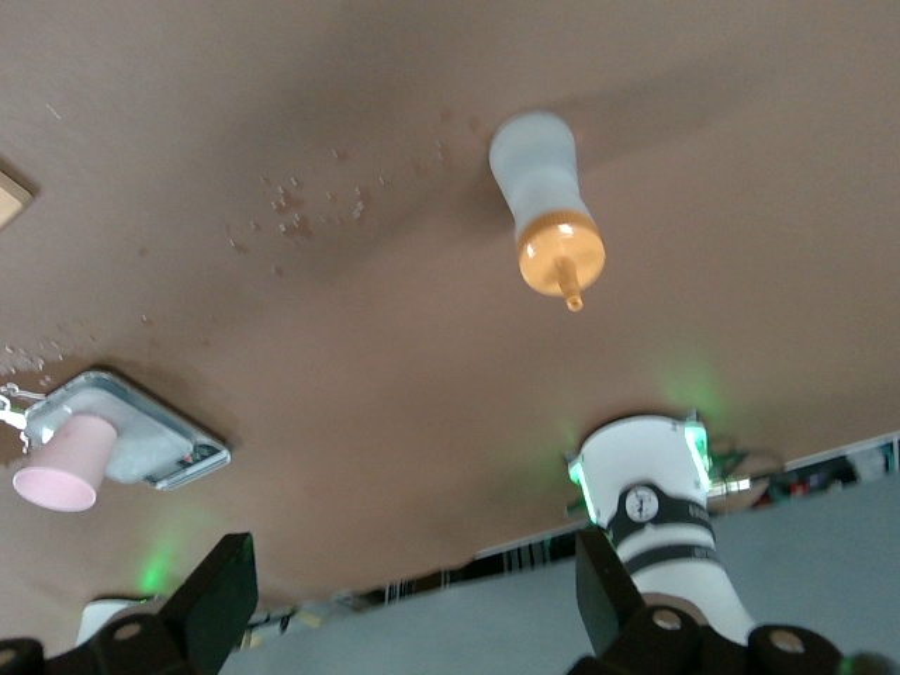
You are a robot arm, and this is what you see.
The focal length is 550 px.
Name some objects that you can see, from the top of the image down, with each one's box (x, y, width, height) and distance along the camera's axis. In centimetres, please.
clear bottle with orange cap: [489, 112, 117, 199]; 39.4 cm
pink cup: [13, 413, 105, 99]; 54.7 cm

